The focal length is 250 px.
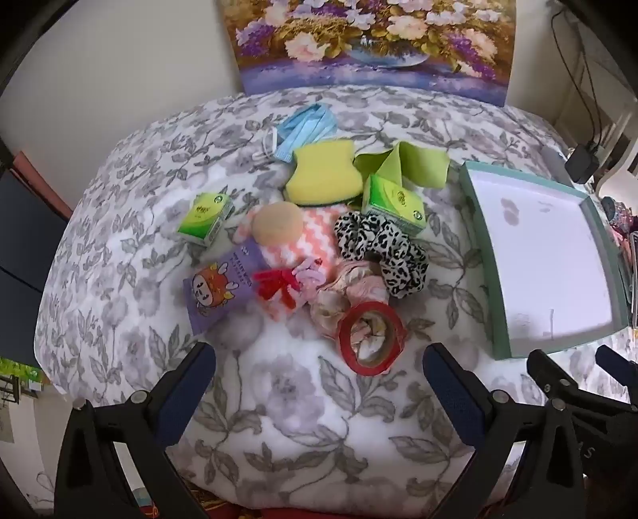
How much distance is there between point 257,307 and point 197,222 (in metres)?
0.125

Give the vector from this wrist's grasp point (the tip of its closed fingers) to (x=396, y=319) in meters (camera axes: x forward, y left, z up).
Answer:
(0.049, -0.060, 0.000)

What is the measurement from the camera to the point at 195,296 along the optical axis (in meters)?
0.212

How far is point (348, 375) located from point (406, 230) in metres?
0.147

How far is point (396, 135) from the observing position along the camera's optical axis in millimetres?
306

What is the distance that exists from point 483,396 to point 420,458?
0.154m

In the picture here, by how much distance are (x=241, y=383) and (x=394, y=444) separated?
5.81 inches

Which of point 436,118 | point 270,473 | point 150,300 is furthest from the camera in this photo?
point 436,118

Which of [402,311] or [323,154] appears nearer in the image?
[402,311]

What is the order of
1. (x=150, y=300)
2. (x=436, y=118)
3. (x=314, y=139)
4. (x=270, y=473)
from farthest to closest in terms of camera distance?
(x=436, y=118), (x=314, y=139), (x=150, y=300), (x=270, y=473)

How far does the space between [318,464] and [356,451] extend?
1.39 inches

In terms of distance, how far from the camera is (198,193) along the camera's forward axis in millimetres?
311

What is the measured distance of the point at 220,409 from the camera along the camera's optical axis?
0.638 ft

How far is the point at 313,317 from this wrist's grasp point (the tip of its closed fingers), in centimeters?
7.3

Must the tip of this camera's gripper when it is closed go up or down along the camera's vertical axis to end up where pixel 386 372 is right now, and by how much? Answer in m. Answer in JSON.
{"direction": "down", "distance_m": 0.049}

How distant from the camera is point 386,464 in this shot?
15.8cm

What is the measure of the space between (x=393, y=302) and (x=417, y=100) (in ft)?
1.286

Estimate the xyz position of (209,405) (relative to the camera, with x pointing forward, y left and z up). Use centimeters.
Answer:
(19.7, 10.6, -12.7)

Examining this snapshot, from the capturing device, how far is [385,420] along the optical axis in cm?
17.6

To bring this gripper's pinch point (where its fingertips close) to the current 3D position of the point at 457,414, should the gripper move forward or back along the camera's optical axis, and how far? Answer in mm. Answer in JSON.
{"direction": "back", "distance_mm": 61}

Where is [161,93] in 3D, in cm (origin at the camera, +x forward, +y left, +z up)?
(41.8, 41.9, 48.4)

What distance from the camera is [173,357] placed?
0.220 metres

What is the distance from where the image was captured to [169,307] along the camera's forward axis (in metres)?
0.244

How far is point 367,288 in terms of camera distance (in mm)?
198

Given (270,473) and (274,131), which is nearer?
(270,473)

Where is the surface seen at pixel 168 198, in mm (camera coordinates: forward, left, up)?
(307, 225, 114)
